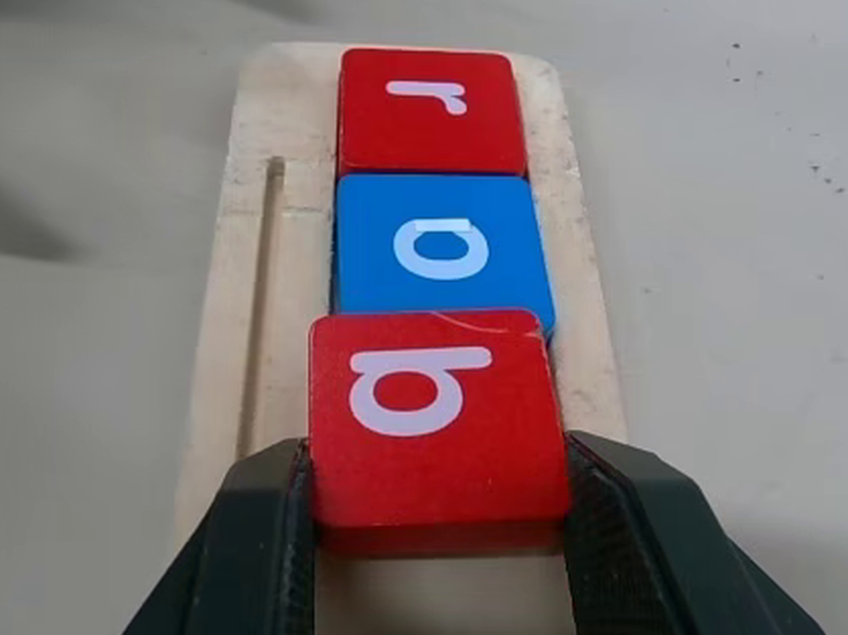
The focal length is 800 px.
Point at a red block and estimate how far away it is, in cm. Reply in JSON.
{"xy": [416, 110], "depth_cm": 13.4}
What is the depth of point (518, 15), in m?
0.163
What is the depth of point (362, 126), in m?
0.132
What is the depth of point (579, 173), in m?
0.135
